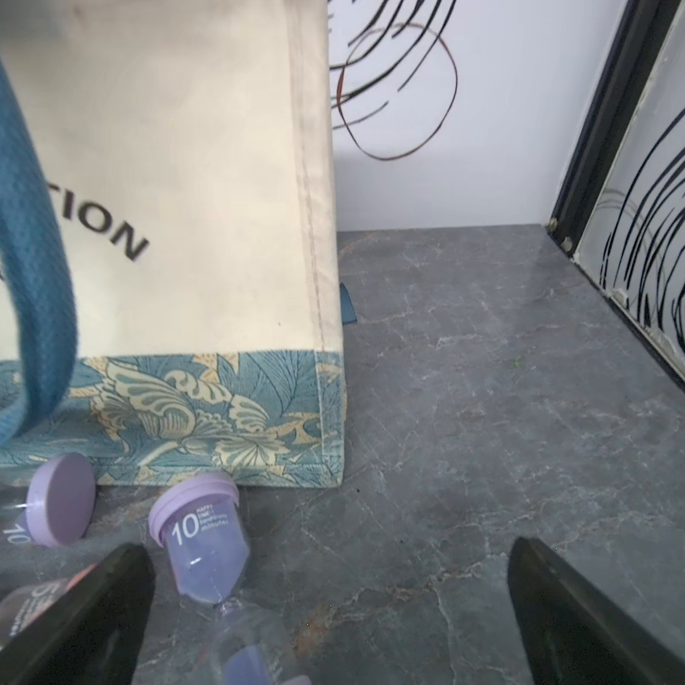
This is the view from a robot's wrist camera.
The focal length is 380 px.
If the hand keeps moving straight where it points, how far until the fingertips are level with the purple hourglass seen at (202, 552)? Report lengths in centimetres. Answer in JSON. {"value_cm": 5.0}
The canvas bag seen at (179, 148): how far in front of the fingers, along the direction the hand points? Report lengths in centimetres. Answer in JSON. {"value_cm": 7.6}
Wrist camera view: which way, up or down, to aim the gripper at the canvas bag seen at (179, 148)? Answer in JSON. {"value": "up"}
